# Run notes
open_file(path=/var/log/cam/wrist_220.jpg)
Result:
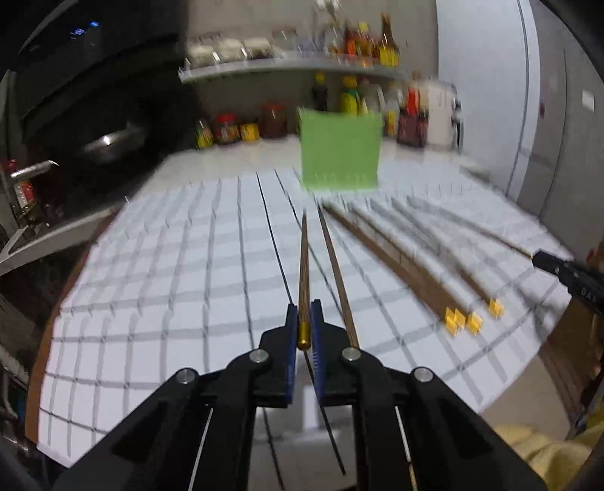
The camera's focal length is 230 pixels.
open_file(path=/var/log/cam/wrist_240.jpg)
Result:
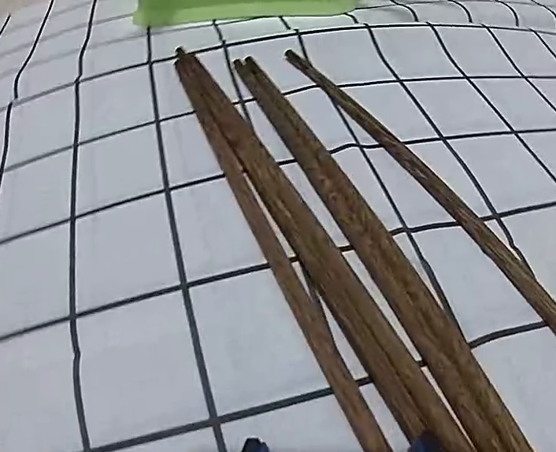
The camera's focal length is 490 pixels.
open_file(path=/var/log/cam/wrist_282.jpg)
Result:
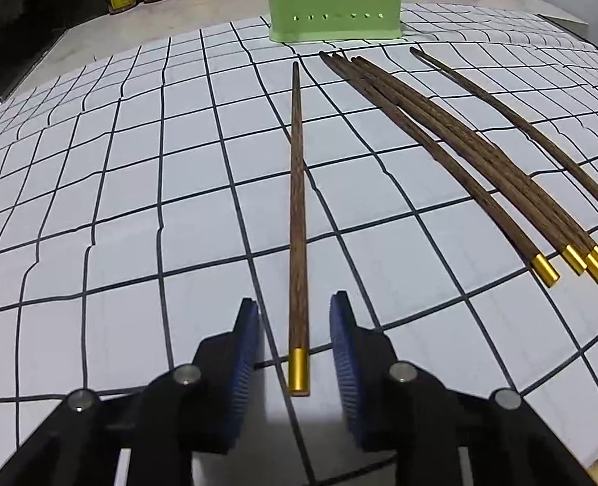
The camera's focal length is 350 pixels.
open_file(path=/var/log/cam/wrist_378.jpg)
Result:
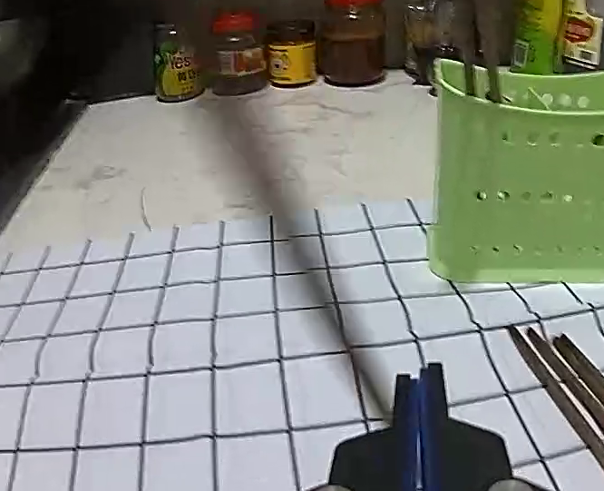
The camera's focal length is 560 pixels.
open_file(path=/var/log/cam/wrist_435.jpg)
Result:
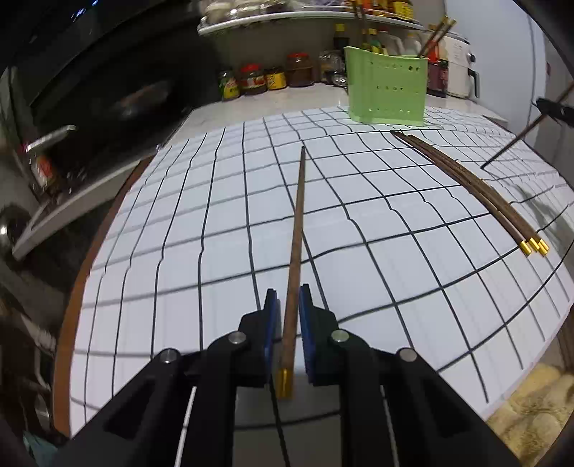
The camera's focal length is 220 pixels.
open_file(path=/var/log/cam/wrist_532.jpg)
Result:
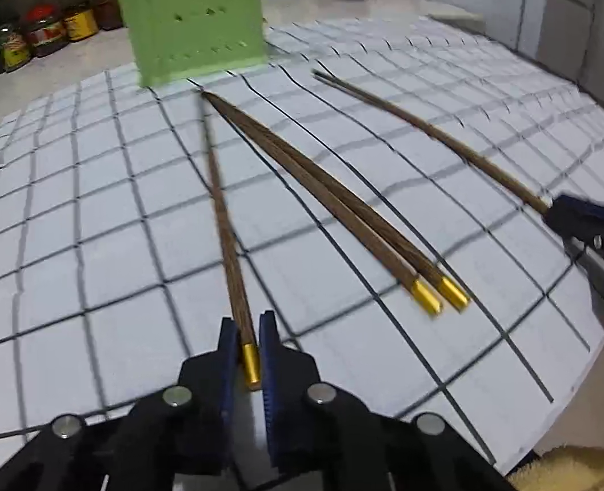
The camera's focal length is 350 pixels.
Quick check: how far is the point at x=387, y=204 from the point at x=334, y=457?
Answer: 0.140 meters
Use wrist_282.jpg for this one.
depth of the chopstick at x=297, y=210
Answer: 0.162 meters
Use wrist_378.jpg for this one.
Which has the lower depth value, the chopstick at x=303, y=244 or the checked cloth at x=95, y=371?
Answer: the checked cloth
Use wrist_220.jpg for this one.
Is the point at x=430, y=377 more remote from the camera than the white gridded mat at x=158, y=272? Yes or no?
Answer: no
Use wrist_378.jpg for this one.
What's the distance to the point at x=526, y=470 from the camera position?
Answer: 0.237 meters
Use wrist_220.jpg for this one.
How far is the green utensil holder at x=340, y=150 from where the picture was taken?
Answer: 0.350 meters
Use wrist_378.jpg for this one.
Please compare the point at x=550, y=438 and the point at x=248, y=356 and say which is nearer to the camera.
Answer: the point at x=550, y=438
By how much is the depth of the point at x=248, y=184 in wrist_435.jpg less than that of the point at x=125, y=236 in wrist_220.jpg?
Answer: 0.075 meters
